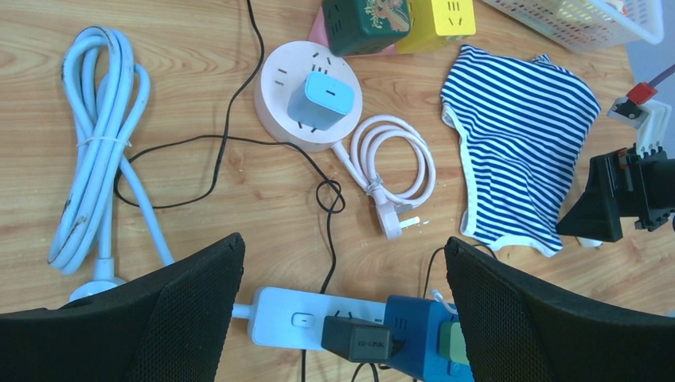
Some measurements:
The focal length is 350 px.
### Estimate the straight-line distance from the gripper tips to the round white socket at (298, 57). (Unit: centimetres) Return JSON.
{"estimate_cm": 22.3}

### The white power strip at (286, 313), left or right of the fingertips, and how much? (Unit: centimetres) Return JSON. Positive means left.
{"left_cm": 4.4}

### aligned with the light blue plug within 1.6 centimeters? Return JSON.
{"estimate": false}

